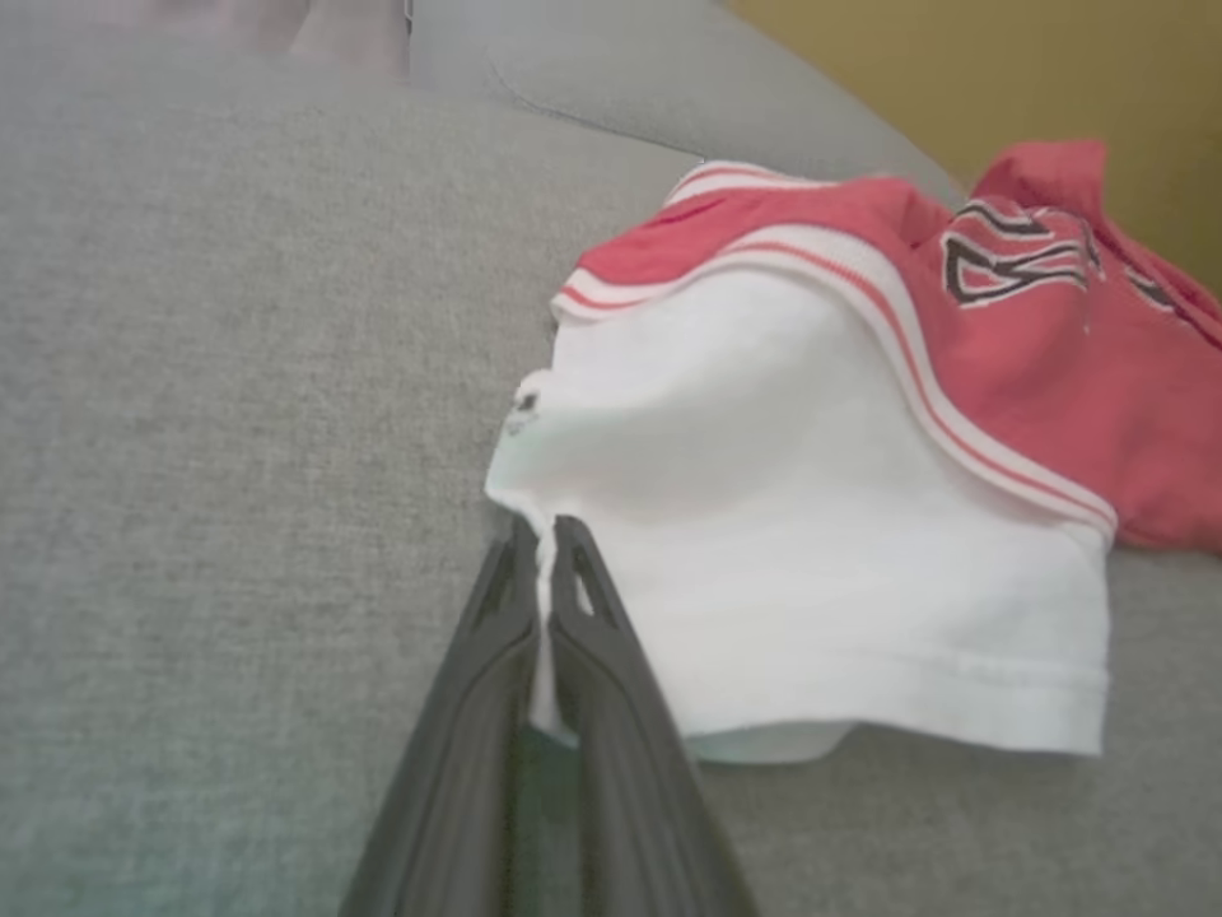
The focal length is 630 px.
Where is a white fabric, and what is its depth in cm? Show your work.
Position in the image: (854, 590)
Opposite edges: (558, 339), (1017, 748)
Span in the image = sqrt((1017 - 558)**2 + (748 - 339)**2) = 615 px
Actual span ~ 11.7 cm
Depth = focal length * actual span / span in the image = 630 * 11.7 / 615 = 12.0 cm
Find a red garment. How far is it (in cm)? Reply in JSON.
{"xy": [1064, 348], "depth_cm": 17.1}
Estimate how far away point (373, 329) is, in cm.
13.6
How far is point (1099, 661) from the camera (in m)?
0.11
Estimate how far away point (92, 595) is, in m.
0.09
